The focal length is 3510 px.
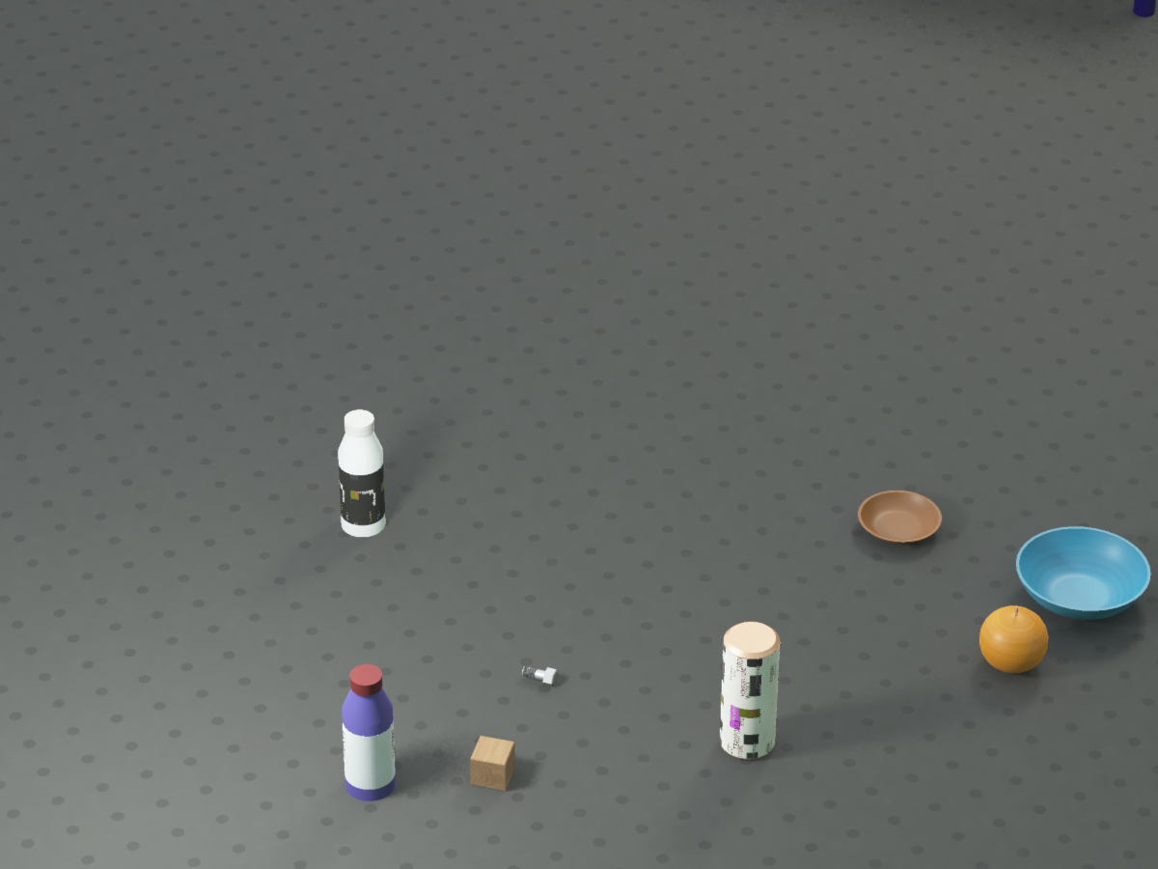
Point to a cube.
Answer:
(492, 763)

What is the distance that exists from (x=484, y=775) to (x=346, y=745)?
13.7 cm

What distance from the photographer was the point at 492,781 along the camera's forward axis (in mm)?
3320

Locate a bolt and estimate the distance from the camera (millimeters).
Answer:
(541, 675), 3442 millimeters

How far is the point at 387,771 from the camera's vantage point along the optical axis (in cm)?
330.0

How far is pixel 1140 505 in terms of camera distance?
12.079ft

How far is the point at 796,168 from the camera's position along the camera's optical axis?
420.5 cm

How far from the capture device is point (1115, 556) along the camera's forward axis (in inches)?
140.91

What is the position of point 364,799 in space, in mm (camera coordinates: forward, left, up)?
(3311, 203, -345)

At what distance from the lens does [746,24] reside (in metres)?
4.478

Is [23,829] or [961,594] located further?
[961,594]

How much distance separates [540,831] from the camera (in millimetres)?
3279

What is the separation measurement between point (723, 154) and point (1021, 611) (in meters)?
0.973

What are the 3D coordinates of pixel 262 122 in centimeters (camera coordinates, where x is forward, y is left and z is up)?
(428.4, 38.6, 38.1)

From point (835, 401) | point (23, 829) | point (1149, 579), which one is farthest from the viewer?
point (835, 401)

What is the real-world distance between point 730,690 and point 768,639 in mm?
64

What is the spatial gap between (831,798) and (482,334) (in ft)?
2.737

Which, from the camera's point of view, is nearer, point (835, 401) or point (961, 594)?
point (961, 594)

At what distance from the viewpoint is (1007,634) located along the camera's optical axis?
3.427 meters
